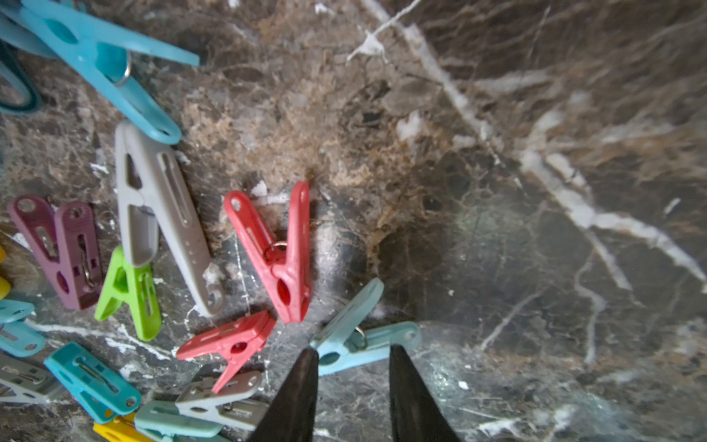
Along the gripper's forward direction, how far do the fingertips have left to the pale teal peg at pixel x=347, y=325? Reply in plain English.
The remaining forward travel before the fingers are even with the pale teal peg at pixel x=347, y=325 is 1.0 centimeters.
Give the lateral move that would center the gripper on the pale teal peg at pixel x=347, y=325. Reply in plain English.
Relative to the jaws, the side-to-side position of the pale teal peg at pixel x=347, y=325 is 0.3 centimeters to the left.
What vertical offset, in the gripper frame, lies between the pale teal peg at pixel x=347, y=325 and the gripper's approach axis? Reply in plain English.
Measured in the wrist cam image, the pale teal peg at pixel x=347, y=325's vertical distance from the end effector's aim line is 0.6 centimeters up.
